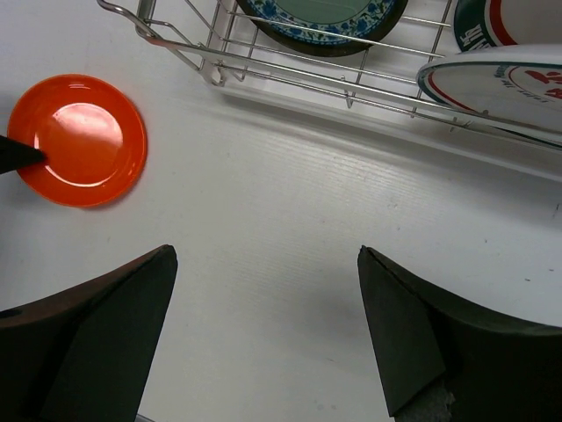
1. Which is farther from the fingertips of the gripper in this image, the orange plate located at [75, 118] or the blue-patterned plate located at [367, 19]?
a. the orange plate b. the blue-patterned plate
a
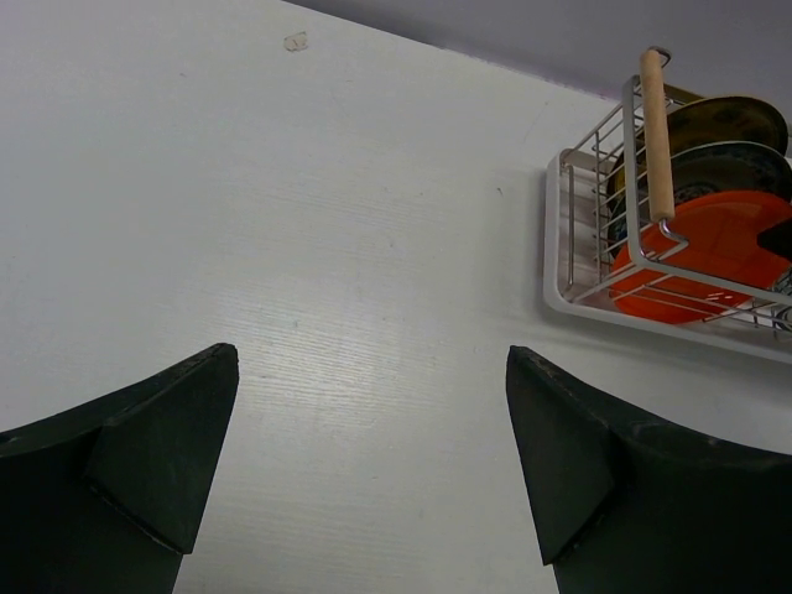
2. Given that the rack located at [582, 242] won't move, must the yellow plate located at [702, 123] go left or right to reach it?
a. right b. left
b
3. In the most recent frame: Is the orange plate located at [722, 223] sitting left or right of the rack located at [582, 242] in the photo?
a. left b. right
b
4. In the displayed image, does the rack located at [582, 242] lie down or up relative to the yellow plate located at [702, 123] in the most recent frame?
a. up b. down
b
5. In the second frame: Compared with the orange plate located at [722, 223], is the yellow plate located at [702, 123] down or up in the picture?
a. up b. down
a
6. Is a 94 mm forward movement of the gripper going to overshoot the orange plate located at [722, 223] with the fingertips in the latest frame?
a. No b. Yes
a
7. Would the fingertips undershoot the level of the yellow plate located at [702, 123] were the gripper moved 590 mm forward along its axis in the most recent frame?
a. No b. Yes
a
